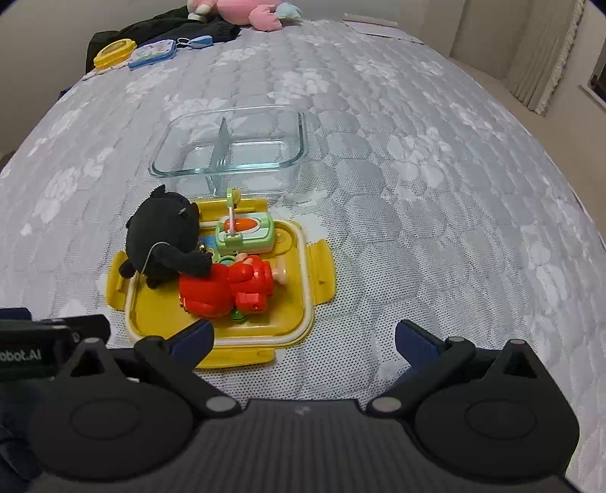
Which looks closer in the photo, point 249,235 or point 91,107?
point 249,235

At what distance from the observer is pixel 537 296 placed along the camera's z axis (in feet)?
0.885

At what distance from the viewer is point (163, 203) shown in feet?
0.730

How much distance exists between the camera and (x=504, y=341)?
0.239 meters

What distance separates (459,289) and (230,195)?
255mm

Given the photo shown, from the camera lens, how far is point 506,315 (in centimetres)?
25.5

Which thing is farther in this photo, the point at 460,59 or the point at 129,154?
the point at 460,59

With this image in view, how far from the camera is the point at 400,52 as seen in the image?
28.36 inches

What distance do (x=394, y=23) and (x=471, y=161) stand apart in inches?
44.35

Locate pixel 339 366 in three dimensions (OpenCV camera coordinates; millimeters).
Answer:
(31, 92, 227)

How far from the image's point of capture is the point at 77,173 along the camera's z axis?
332 millimetres

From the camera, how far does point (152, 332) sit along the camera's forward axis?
0.226m

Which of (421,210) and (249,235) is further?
(421,210)

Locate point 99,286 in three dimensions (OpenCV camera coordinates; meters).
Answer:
(-0.220, 0.030, 0.245)

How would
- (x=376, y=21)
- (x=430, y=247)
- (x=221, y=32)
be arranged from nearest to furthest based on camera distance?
(x=430, y=247)
(x=221, y=32)
(x=376, y=21)

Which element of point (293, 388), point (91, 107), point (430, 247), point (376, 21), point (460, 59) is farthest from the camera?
point (460, 59)

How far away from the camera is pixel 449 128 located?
1.475 feet

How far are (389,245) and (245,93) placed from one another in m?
0.396

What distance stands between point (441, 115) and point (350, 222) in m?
0.385

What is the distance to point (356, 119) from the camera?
430mm

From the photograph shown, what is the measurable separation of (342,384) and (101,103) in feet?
2.410

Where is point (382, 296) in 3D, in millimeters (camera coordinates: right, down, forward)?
(76, 37, 264)

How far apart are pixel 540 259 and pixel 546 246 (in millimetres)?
41
